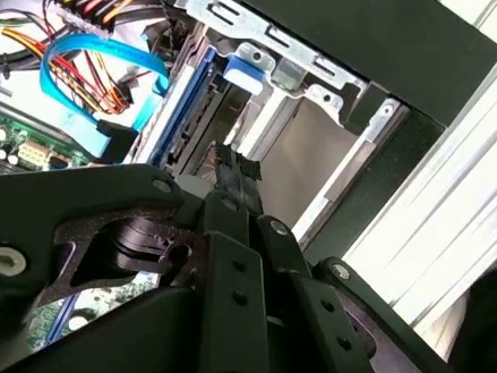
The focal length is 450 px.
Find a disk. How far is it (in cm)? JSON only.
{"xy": [241, 73], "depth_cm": 18.6}
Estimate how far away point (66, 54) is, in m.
0.279
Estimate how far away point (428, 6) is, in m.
0.167
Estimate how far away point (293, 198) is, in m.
0.285
